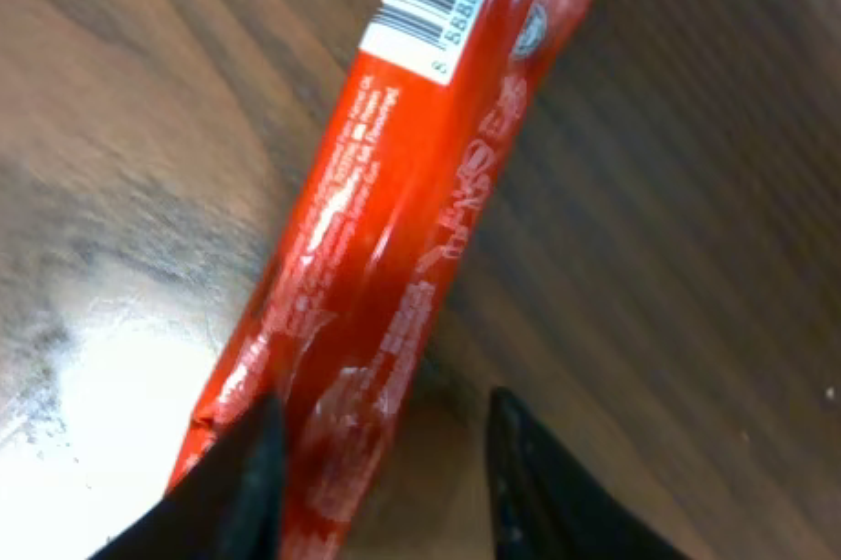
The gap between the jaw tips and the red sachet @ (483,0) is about 7.0 centimeters.
